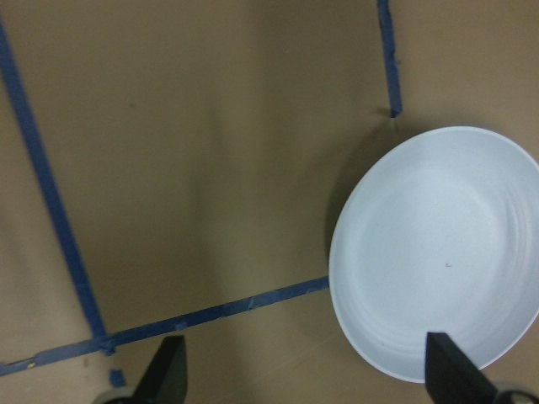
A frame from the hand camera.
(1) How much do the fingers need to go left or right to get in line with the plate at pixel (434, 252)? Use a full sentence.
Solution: Compared with the fingertips, the plate at pixel (434, 252) sits off to the side by 119 mm to the right.
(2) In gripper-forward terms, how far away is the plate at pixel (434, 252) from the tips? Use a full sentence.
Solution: In the pointing direction, the distance still to close between the jaws and the plate at pixel (434, 252) is 159 mm.
